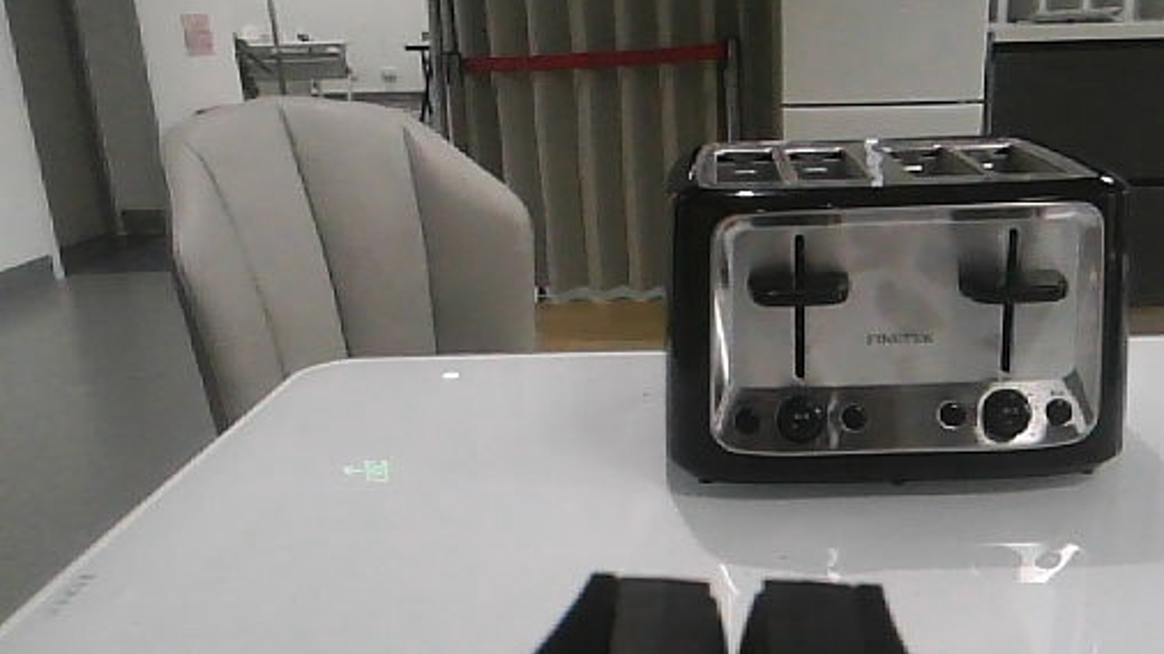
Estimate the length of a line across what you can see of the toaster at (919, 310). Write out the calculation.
Real size ≈ 25.0 cm
Opposite edges: (669, 310), (1123, 310)
Apparent size = 1123 - 669 = 454 px
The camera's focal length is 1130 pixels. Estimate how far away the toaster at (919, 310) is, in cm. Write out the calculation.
Depth = focal length * real size / apparent size = 1130 * 25.0 / 454 = 62.2 cm
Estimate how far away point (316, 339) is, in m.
1.516
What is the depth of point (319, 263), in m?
1.515
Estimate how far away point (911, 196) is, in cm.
60.3
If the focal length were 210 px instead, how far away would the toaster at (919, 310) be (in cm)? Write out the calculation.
Depth = focal length * real size / apparent size = 210 * 25.0 / 454 = 11.6 cm
